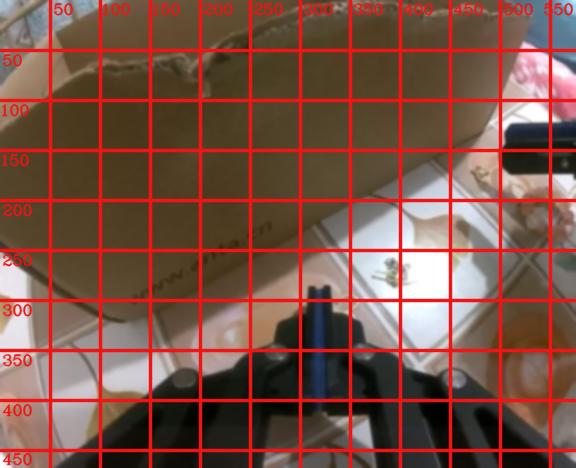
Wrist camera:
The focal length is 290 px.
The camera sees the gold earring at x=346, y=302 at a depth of 0.13 metres.
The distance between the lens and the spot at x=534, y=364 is 0.10 metres.
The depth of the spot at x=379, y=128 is 0.12 metres.
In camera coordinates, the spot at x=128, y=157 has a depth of 0.07 metres.
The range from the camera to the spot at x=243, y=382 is 0.07 metres.
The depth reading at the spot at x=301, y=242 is 0.15 metres.
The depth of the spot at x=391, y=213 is 0.16 metres.
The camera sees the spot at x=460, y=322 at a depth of 0.12 metres.
